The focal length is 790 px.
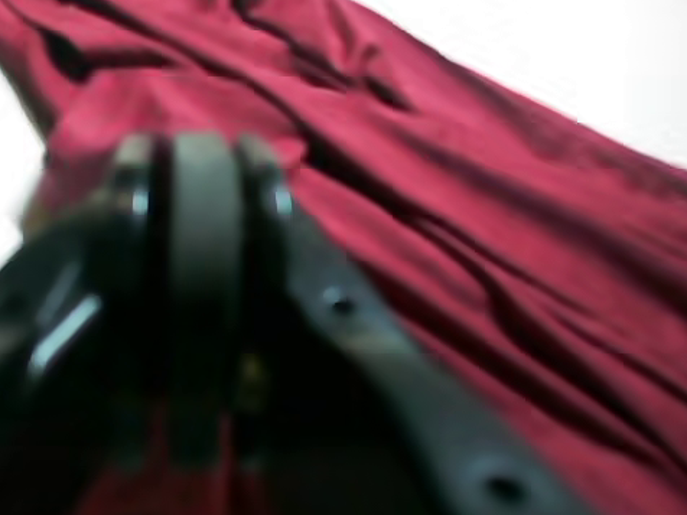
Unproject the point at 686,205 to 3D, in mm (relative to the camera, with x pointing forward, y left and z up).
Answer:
(436, -166, 27)

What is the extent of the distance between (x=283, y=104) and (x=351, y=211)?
5.3 centimetres

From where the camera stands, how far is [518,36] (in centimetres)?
45.5

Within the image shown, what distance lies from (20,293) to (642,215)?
373 mm

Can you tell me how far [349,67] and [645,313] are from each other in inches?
6.67

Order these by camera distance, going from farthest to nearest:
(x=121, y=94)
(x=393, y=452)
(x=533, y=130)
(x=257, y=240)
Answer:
(x=533, y=130), (x=121, y=94), (x=257, y=240), (x=393, y=452)

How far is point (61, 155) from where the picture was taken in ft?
0.876

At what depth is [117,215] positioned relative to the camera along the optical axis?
0.095 meters

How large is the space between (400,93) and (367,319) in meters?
0.296

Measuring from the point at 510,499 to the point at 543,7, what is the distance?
18.11 inches

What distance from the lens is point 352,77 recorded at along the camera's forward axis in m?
0.359

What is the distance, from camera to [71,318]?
8.1 cm

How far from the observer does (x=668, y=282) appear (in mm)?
391

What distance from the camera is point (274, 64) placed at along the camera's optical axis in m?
0.346

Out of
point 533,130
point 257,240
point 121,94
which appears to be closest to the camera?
point 257,240

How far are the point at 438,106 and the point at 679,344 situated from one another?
5.81 inches

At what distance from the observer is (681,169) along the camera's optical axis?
1.478 feet

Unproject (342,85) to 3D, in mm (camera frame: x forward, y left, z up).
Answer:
(356, 2, 77)

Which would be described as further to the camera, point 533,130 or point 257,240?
point 533,130

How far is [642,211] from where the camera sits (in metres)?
0.414

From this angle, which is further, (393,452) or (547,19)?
(547,19)

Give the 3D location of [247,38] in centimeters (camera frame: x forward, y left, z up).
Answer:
(34.3, 4.3, 9.7)

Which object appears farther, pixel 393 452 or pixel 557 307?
pixel 557 307
